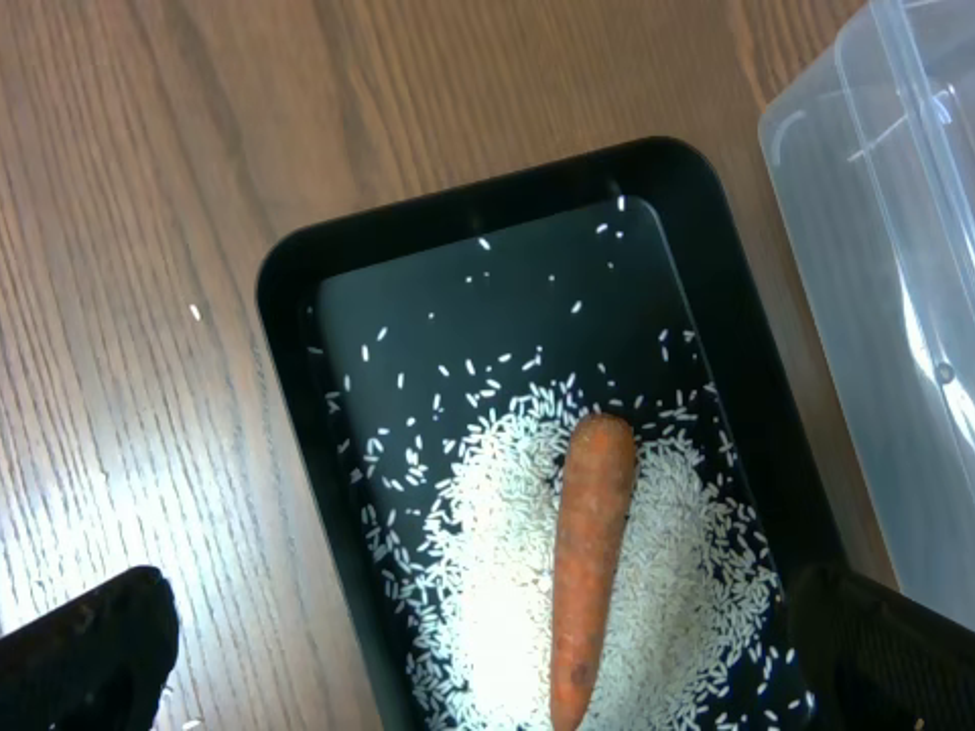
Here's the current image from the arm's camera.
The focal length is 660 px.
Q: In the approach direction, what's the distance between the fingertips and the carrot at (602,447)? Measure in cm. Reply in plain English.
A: The fingertips would come level with the carrot at (602,447) after a forward move of 15 centimetres.
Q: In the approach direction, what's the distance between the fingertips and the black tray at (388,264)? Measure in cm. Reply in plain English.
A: The fingertips would come level with the black tray at (388,264) after a forward move of 20 centimetres.
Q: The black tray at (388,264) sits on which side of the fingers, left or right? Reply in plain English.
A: With the gripper as reference, the black tray at (388,264) sits to the left.
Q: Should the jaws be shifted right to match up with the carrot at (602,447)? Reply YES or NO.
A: YES
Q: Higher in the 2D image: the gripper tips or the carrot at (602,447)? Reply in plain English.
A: In the 2D image, the carrot at (602,447) appears higher than the gripper tips.
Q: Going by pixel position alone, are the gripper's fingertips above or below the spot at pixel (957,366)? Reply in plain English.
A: In the picture, the gripper's fingertips are below the spot at pixel (957,366).
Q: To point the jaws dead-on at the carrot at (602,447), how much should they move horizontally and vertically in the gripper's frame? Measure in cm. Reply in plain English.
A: Aligning the claw with the carrot at (602,447) in the gripper's own frame takes 5 centimetres to the right and 7 centimetres down.
